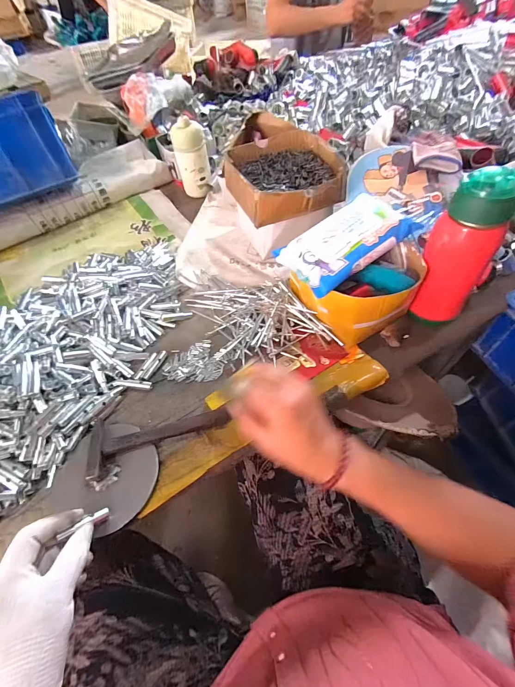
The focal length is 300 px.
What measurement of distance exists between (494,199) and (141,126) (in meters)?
0.76

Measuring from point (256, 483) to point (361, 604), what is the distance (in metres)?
0.20

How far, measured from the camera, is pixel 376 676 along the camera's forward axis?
0.23 metres

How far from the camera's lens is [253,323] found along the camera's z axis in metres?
0.49

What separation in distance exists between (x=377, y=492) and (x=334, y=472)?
58mm

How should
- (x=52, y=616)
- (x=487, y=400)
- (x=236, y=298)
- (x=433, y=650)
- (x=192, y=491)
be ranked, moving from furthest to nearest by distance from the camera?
(x=192, y=491) → (x=487, y=400) → (x=236, y=298) → (x=52, y=616) → (x=433, y=650)

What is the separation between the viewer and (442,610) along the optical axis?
436mm

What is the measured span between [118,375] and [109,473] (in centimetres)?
14.2

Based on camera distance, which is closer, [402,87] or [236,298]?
[236,298]

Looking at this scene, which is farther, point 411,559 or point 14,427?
point 411,559

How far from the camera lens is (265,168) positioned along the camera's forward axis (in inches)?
21.14

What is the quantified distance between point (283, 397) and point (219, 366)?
16.8 centimetres

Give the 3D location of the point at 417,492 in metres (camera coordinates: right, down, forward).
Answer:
(0.166, 0.154, 0.314)

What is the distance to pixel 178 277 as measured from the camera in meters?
0.54

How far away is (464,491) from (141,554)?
46.7 cm

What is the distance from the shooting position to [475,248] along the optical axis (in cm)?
36.3

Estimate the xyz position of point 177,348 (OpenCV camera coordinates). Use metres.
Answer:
(-0.131, 0.009, 0.496)

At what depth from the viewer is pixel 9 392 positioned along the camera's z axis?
1.281 ft

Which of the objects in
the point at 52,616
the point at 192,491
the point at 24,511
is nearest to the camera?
the point at 52,616

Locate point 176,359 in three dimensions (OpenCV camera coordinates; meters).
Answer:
(-0.127, 0.025, 0.472)

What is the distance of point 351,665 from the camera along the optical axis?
25.0 cm

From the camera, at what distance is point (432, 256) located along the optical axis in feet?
1.31

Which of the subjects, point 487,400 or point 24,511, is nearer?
point 24,511
